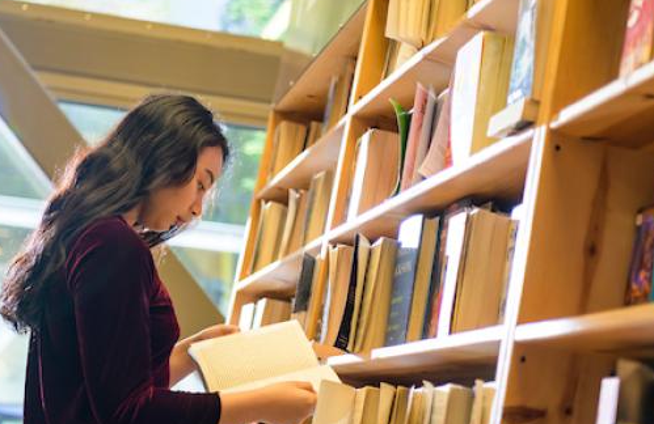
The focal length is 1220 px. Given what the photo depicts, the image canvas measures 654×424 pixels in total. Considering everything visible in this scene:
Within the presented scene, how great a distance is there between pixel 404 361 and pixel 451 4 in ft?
2.27

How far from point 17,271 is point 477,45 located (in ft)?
2.88

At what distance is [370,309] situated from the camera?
2.45 metres

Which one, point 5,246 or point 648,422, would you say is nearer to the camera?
point 648,422

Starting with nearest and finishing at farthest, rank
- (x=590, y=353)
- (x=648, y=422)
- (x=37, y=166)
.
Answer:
(x=648, y=422)
(x=590, y=353)
(x=37, y=166)

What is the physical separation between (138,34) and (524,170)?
3436mm

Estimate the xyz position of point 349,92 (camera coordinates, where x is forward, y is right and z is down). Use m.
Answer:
(3.20, 0.06, -0.32)

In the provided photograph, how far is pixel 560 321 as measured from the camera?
148 cm

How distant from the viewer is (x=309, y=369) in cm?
223

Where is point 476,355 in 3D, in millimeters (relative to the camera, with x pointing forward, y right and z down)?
(1947, 239, 229)

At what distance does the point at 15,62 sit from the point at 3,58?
5cm

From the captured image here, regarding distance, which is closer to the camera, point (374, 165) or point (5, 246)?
point (374, 165)

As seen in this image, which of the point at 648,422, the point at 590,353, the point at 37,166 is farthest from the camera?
the point at 37,166

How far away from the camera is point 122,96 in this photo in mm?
5099

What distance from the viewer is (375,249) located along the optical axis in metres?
2.46

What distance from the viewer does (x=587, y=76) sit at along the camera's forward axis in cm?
165

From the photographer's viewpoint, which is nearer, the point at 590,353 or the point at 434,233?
the point at 590,353

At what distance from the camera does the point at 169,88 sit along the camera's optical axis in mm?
5162

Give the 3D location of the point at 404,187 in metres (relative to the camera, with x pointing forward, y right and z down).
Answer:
(2.45, 0.16, -0.05)

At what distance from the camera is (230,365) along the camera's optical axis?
224 cm

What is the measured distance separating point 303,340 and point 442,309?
1.09 ft

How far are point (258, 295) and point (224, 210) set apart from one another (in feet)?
4.20

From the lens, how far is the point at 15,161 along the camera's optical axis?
199 inches
